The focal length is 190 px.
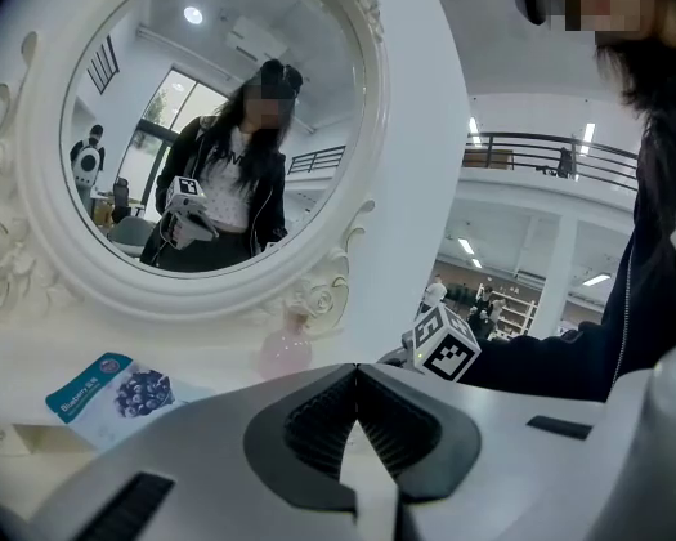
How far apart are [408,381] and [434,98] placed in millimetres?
769

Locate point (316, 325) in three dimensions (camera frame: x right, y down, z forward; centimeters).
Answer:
(-4.6, 11.3, 39.5)

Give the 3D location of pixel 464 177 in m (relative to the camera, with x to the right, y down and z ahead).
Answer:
(1.813, -1.379, 2.312)

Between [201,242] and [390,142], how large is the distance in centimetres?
41.9

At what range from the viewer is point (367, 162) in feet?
1.147

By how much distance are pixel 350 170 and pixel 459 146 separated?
2.548 ft

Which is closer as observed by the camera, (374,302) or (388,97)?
(388,97)

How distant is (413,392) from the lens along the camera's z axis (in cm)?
6.5

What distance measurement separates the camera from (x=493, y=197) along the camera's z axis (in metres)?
2.056

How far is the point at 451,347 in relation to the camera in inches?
7.82

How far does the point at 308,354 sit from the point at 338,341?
169 millimetres

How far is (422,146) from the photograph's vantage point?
48.4 cm

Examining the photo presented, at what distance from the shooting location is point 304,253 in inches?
12.61

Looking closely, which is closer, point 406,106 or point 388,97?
point 388,97

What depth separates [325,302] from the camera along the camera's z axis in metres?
0.373

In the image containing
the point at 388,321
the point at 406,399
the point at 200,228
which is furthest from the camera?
the point at 388,321

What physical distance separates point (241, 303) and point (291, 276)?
0.289 ft

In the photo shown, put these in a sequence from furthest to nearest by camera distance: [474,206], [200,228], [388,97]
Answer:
[474,206] → [388,97] → [200,228]

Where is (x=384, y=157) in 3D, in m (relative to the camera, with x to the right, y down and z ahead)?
(0.098, -0.249, 0.382)

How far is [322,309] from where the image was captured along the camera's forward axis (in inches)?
14.59

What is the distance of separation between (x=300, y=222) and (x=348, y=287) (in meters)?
0.173

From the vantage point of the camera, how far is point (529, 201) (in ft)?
5.545
